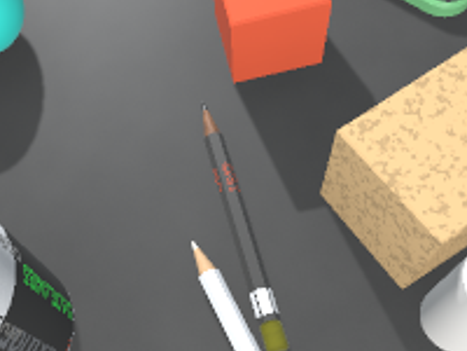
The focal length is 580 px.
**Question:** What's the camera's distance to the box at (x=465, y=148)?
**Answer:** about 0.185 m

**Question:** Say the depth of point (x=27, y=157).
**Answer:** about 0.243 m

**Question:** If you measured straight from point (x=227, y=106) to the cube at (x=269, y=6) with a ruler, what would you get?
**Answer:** about 0.045 m

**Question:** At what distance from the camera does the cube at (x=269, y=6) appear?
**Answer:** about 0.225 m

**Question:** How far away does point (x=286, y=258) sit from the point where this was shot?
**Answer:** about 0.221 m

